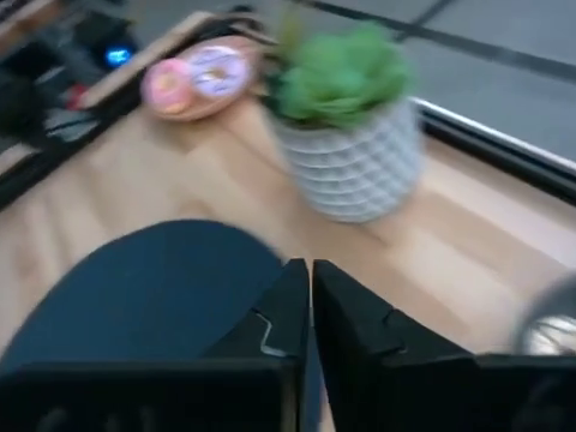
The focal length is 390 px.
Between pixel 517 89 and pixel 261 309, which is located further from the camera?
pixel 517 89

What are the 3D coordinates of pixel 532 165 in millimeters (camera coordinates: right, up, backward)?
(222, 46, -357)

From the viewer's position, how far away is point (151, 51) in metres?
0.786

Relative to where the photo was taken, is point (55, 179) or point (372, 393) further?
point (55, 179)

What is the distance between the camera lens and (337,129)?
0.971 ft

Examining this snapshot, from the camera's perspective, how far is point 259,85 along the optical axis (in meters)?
0.594

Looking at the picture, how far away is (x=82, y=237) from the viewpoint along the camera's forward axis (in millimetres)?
526

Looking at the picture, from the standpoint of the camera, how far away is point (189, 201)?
1.633 feet

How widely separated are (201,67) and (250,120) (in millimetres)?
117

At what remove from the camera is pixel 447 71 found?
5.714 feet

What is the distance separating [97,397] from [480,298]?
33.6 centimetres

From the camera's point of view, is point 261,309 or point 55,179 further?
point 55,179

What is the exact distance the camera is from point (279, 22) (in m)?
0.331

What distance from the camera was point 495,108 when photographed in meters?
1.534

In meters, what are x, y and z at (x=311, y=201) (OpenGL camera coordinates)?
(0.023, 0.015, -0.396)

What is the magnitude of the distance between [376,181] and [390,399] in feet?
0.994

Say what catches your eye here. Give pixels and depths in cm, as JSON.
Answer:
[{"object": "purple-white donut", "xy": [216, 70], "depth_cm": 57.6}, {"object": "pink donut", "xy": [167, 88], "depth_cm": 59.9}]

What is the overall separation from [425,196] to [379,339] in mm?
349
